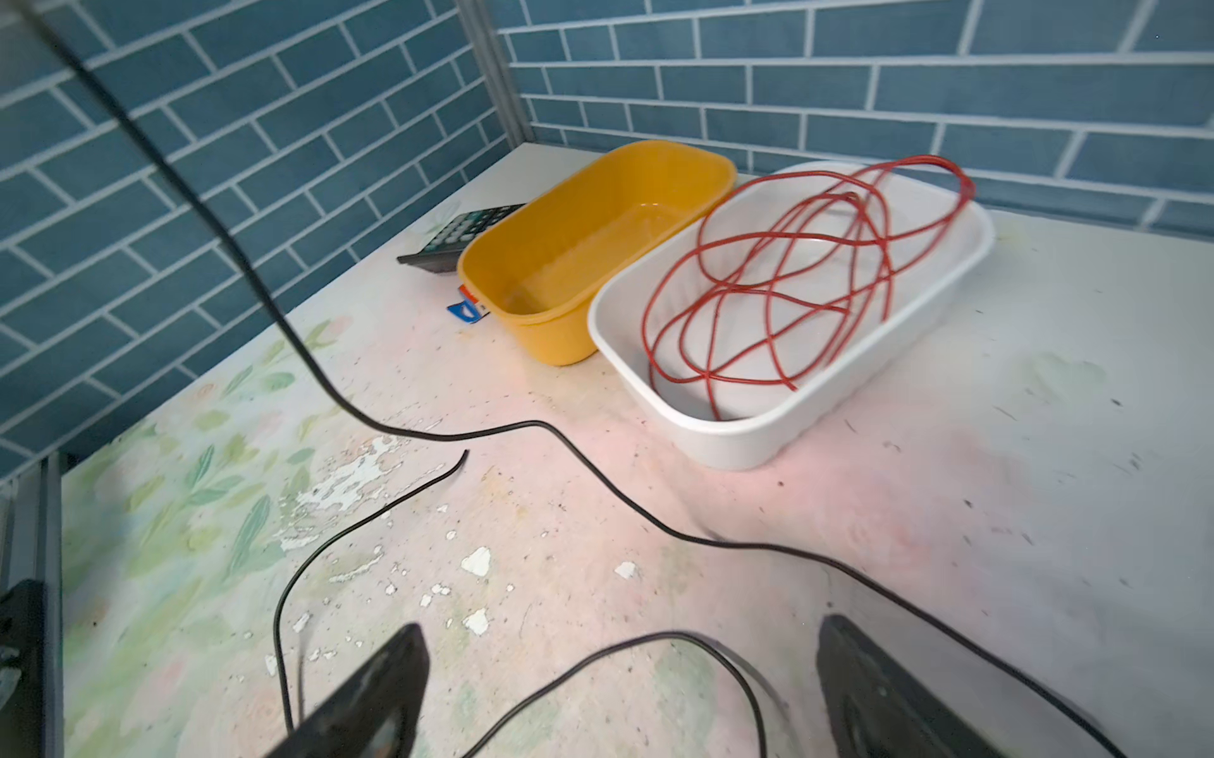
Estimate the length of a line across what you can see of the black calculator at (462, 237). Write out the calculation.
Actual span ≈ 13.8 cm
Edge pixels: (420, 267), (511, 205)
Span in the image = √((511 − 420)² + (267 − 205)²) = 110 px
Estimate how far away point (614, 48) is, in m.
0.537
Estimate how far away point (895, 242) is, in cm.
30.4
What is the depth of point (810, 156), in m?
0.466
